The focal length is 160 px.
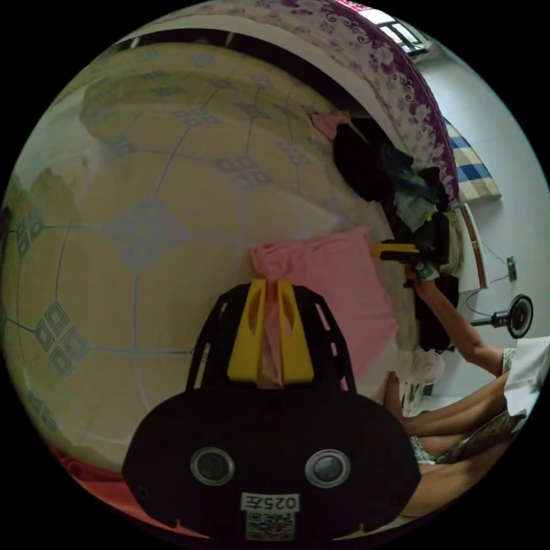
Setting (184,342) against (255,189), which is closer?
(184,342)

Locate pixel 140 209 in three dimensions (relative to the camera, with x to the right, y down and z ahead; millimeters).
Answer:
(-162, -85, 140)

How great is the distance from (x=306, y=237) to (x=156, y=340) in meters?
0.268

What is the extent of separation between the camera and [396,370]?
484 millimetres

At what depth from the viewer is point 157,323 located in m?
0.139

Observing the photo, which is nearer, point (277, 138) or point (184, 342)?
point (184, 342)

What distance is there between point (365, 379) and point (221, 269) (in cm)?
41.9

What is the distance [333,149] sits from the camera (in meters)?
0.471

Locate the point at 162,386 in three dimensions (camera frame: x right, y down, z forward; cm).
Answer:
(-12.3, 11.3, 12.6)

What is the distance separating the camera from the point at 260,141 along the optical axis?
0.883ft

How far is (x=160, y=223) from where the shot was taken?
154 mm

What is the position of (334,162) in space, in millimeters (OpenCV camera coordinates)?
(200, -404, 443)

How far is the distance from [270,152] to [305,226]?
18.2 centimetres

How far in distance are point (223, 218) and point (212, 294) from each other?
0.101 meters

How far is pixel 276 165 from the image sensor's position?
27.5cm

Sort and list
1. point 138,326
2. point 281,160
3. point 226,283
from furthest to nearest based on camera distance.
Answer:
1. point 281,160
2. point 226,283
3. point 138,326

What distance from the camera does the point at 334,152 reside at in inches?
18.33

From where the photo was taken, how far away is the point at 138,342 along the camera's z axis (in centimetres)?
12.3

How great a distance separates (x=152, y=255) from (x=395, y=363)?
752 mm

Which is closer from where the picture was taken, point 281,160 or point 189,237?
point 189,237

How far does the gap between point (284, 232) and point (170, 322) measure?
7.92 inches

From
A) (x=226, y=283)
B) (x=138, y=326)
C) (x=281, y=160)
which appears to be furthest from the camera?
(x=281, y=160)

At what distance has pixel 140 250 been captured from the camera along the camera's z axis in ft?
0.453
